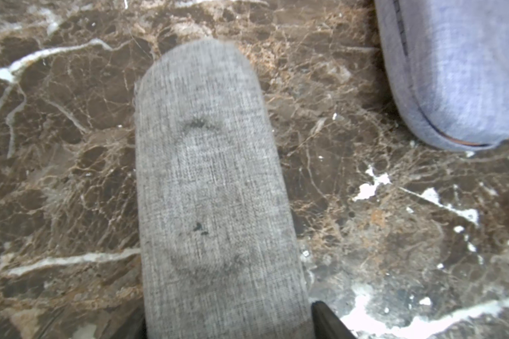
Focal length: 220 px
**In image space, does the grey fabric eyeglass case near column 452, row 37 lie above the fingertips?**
Yes.

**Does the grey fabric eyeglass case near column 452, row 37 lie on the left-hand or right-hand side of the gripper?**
I'd say right.

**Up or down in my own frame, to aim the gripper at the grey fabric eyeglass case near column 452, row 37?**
Move the gripper up.

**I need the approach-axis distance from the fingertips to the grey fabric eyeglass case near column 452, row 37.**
5.4 centimetres from the fingertips.

